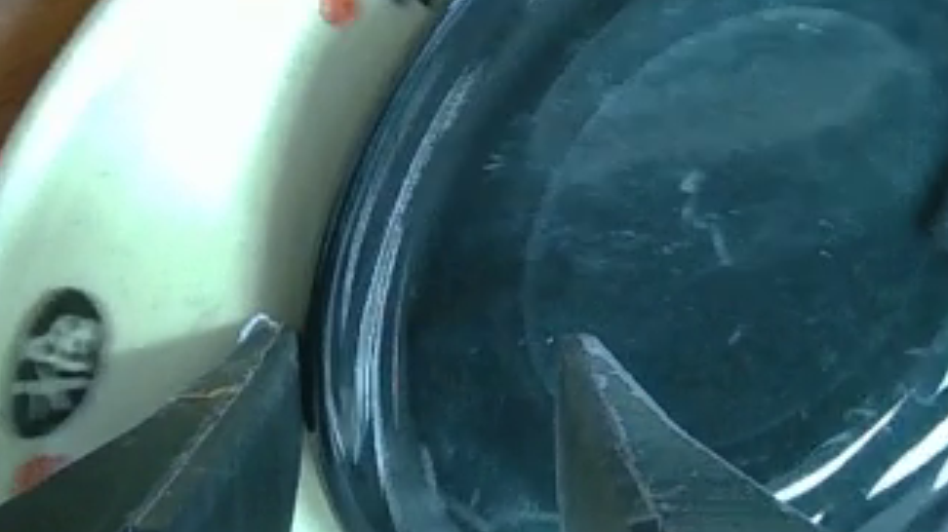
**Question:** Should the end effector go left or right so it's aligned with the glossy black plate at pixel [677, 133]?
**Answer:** Aligning the TCP with the glossy black plate at pixel [677, 133] requires a shift to the right.

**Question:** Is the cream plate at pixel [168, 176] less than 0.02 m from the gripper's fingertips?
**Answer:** No.

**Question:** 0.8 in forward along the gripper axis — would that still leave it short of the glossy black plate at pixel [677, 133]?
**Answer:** Yes.

